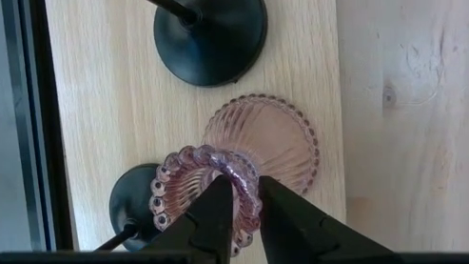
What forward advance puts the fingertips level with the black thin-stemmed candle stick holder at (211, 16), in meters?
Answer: The black thin-stemmed candle stick holder at (211, 16): 0.078 meters.
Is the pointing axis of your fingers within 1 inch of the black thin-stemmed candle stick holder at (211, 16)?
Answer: no
